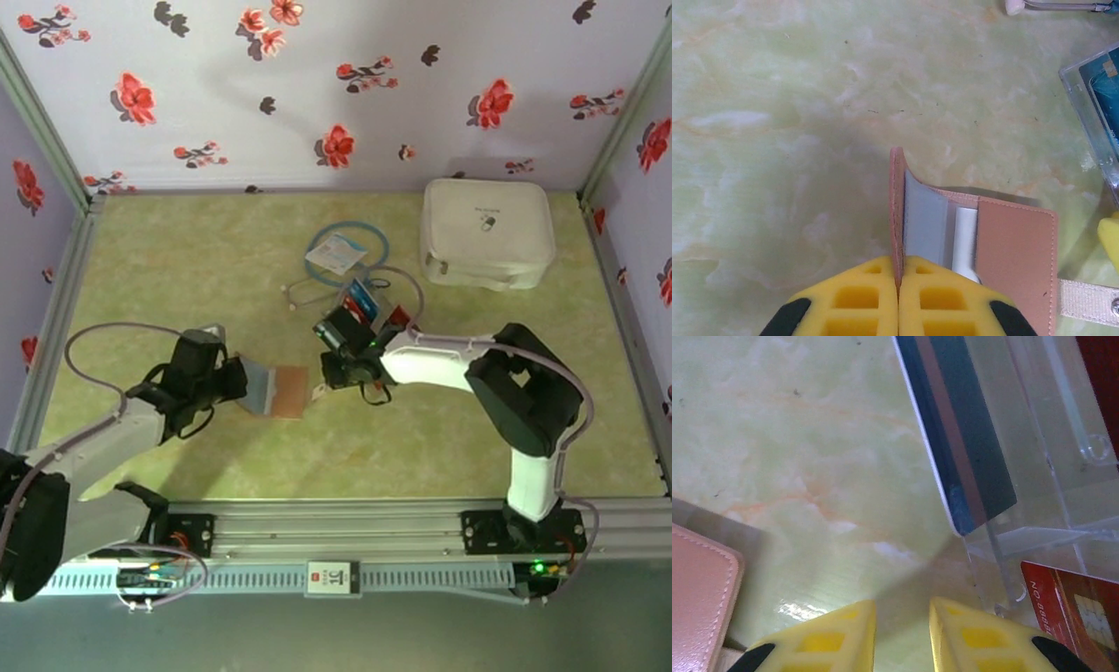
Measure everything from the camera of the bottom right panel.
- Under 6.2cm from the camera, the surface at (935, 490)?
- No.
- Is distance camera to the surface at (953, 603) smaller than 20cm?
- Yes.
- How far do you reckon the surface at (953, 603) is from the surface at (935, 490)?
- About 3.8cm apart.
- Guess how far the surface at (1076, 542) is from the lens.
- Somewhere near 7.9cm.
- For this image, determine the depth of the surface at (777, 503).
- Depth: 10.7cm.
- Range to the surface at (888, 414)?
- Depth: 10.0cm.
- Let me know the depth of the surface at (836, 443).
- 10.3cm.
